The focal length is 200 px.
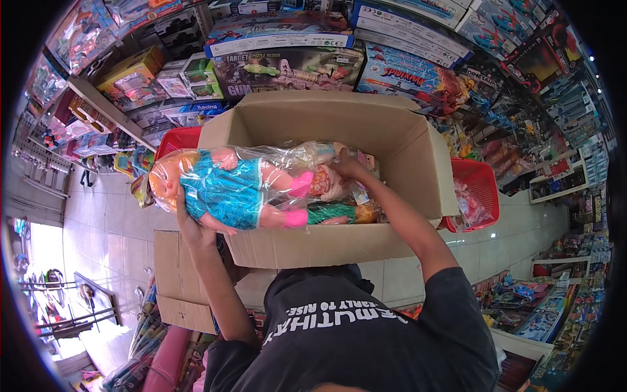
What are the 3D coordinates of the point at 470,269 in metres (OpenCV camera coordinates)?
(1.611, 0.747, 1.516)

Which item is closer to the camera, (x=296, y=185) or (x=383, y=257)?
(x=296, y=185)

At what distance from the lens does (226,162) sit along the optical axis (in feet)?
0.97

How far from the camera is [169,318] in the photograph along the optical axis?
21.40 inches

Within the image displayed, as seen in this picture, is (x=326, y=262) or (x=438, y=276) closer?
(x=438, y=276)

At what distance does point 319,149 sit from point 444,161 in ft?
1.26

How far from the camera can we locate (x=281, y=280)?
513 millimetres

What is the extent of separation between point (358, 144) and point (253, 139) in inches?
14.29

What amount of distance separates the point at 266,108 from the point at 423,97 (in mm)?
539

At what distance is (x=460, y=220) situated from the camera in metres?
0.55

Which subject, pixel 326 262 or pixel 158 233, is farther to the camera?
pixel 158 233

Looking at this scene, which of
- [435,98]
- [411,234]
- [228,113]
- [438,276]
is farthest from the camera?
[435,98]

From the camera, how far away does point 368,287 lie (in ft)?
1.48

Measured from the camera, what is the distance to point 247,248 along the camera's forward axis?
1.366 ft

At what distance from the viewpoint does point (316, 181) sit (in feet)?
1.81

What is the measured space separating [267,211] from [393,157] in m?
0.53

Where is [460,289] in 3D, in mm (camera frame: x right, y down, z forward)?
(201, 128, 202)

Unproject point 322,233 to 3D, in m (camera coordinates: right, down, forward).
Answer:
(0.016, 0.073, 0.404)

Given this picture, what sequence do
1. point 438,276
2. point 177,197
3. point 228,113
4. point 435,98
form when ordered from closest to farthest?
point 438,276
point 177,197
point 228,113
point 435,98

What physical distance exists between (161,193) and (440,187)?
0.62 meters

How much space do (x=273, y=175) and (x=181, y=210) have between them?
0.18 m

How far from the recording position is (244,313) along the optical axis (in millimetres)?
352

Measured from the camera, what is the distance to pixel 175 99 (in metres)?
0.63
